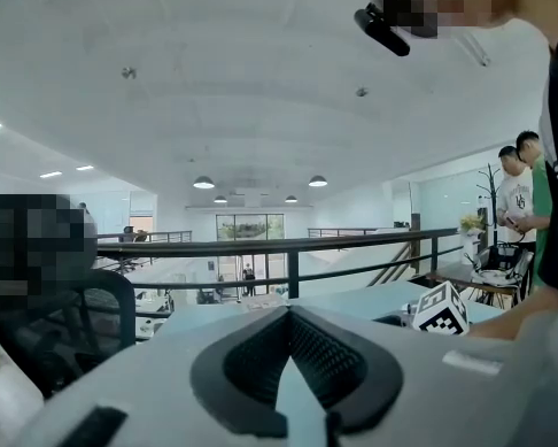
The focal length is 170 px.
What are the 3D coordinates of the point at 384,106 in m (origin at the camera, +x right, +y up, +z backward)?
(2.233, 2.530, -2.917)

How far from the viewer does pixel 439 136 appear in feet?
7.130

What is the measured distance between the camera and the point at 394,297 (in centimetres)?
69.1

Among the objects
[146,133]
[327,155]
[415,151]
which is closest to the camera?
[415,151]

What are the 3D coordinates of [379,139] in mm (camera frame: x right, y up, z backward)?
(2473, 2088, -3648)

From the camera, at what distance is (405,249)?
116.22 inches

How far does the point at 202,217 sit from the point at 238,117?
381.3 centimetres

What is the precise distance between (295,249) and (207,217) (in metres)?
5.812

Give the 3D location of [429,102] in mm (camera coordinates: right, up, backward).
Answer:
(2789, 2263, -2151)

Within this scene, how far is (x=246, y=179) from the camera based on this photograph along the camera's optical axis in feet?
19.023

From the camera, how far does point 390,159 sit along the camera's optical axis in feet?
11.196

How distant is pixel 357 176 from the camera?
4675mm

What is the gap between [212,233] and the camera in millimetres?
6024

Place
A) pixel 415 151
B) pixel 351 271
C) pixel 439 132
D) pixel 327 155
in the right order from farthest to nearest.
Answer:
pixel 327 155 > pixel 415 151 > pixel 439 132 > pixel 351 271

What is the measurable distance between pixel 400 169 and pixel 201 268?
7.494 metres

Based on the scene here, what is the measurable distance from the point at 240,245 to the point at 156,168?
509.0cm

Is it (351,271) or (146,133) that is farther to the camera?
(146,133)

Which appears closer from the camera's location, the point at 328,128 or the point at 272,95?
the point at 272,95

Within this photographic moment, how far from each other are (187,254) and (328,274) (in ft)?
2.704

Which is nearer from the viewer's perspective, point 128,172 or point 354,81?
point 354,81

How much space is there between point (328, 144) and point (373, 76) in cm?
261.0

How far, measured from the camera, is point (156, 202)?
4631 millimetres

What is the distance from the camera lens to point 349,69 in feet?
7.000
